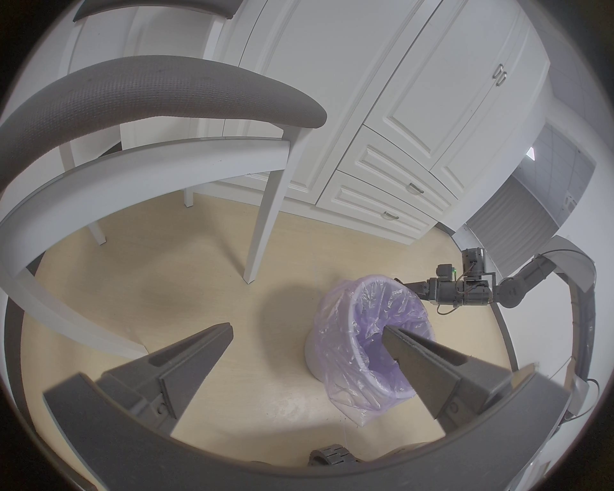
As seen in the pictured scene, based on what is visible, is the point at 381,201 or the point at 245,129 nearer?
the point at 245,129

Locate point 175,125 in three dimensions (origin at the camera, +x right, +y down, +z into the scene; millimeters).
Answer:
(-383, -353, 333)

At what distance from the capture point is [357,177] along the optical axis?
603 millimetres

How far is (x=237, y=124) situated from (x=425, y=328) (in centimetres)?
73.0

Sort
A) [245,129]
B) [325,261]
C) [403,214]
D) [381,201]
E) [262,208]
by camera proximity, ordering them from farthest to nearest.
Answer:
[403,214] → [381,201] → [325,261] → [245,129] → [262,208]

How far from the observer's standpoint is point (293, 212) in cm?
72.7

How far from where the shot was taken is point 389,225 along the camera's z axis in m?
0.851

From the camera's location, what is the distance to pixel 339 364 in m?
0.215

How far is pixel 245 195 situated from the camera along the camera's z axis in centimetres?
62.2

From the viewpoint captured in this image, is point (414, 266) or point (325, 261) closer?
point (325, 261)

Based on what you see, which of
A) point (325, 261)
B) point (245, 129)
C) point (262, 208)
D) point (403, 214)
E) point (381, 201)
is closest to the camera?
point (262, 208)

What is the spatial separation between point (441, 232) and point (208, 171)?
2.542 metres

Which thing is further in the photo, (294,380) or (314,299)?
(314,299)

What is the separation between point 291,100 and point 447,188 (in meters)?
0.937

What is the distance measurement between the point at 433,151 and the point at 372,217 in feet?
1.348

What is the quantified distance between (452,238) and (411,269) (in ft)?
6.444

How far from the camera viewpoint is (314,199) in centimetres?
66.8

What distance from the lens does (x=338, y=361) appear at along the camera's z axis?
21.8 cm

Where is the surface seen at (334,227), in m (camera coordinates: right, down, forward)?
(0.134, -0.094, 0.805)

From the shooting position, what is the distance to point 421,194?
0.691 meters

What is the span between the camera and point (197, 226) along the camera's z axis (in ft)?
1.613

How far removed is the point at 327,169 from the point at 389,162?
0.818 ft

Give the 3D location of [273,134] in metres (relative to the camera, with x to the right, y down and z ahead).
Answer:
(-0.103, -0.349, 0.449)
